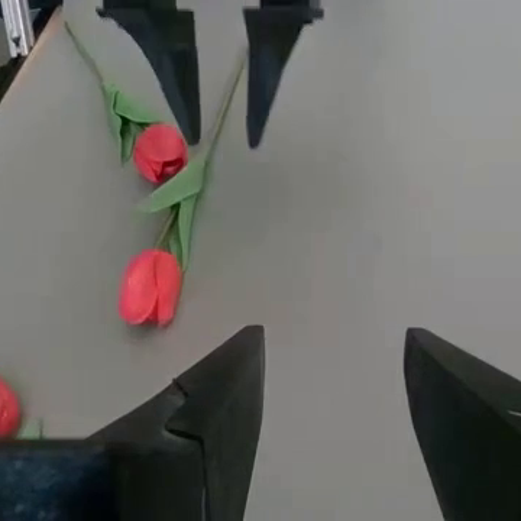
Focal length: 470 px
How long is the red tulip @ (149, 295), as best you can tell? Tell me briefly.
Somewhere around 1.6in.
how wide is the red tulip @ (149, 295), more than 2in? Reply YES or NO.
NO
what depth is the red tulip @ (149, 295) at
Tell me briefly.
About 9.8in from the camera.
